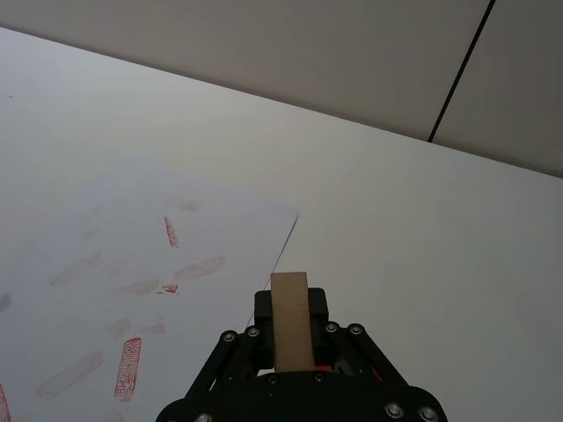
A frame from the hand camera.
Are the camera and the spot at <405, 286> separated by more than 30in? nope
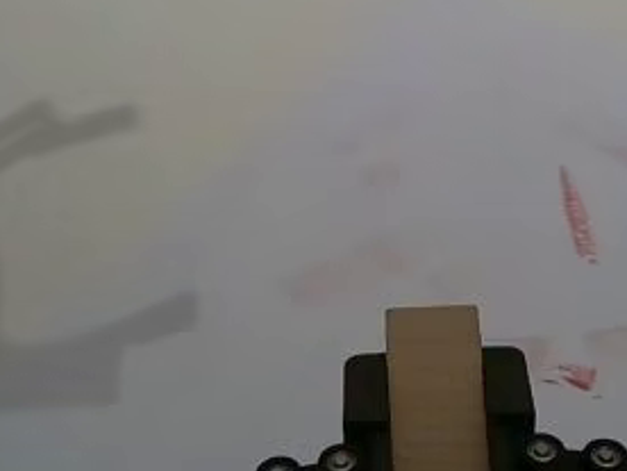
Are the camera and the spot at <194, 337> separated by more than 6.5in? yep
